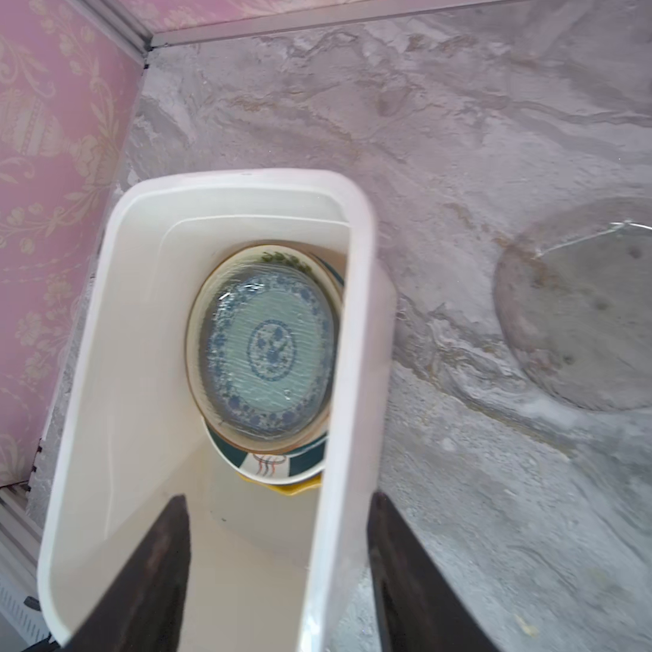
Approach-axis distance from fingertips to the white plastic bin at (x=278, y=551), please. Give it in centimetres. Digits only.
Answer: 18.9
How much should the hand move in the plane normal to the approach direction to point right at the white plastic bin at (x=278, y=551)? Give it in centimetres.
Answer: right 0.5 and down 31.8
